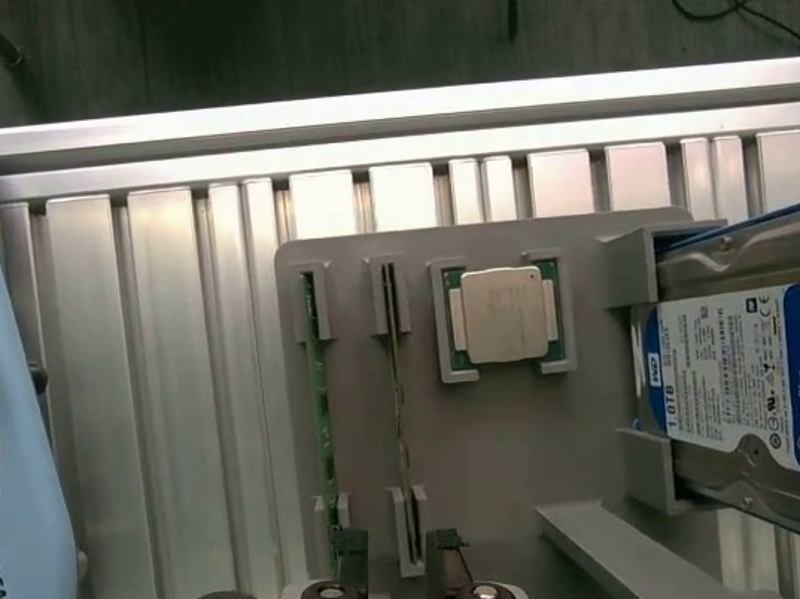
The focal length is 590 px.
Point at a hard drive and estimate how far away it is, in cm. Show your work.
Location: (742, 346)
Edges: (741, 228), (741, 508)
Size in the image = 508 - 228 = 280 px
True size: about 10.1 cm
Distance from the camera = focal length * true size / size in the image = 590 * 10.1 / 280 = 21.3 cm
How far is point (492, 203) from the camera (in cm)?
29.2
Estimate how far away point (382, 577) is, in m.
0.284
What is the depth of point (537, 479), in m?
0.289
